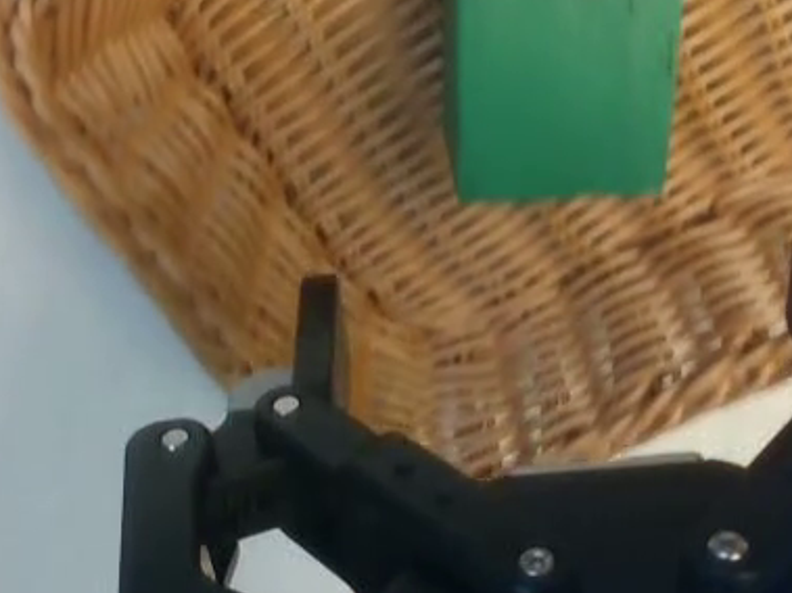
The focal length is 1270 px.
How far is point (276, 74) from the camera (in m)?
0.335
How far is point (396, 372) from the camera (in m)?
0.379
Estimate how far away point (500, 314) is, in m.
0.376
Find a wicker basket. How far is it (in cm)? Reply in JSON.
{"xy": [226, 88], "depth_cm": 34.0}
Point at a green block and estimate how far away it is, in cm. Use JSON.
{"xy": [561, 21], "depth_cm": 27.6}
